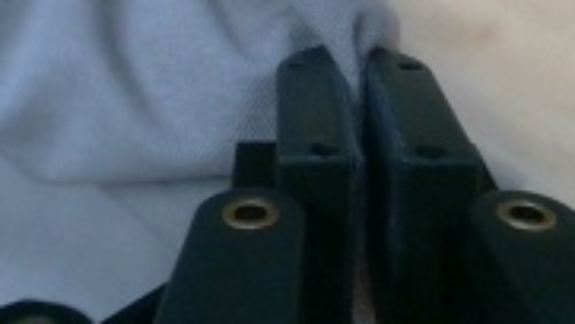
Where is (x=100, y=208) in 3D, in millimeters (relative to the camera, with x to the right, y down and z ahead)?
(-46, 11, 171)

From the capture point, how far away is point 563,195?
0.163 metres

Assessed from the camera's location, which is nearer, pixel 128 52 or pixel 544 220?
pixel 544 220

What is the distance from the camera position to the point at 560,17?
184mm

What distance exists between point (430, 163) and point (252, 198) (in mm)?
19

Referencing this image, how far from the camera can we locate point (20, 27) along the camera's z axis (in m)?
0.104

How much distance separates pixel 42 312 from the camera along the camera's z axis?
6.0cm

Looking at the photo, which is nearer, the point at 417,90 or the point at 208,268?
the point at 208,268

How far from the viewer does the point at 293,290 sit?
6.2cm

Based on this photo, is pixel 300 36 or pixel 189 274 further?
pixel 300 36

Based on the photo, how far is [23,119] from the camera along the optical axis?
10.0 cm

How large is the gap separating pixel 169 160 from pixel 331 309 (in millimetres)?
33

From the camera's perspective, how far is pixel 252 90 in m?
0.097

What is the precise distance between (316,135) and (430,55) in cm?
11.0

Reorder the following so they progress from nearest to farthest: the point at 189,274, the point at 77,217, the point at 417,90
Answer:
the point at 189,274 → the point at 417,90 → the point at 77,217

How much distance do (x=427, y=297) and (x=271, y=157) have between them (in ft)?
0.080

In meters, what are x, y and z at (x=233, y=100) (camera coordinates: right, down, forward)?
(-0.008, -0.009, 0.098)

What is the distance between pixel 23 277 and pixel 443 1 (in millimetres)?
130

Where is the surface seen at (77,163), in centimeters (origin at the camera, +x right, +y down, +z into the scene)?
(-3.1, 0.0, 10.2)

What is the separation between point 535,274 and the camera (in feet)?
0.210

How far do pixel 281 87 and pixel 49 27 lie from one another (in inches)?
1.50

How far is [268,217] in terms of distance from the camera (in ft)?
0.236

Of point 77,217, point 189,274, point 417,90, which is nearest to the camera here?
point 189,274
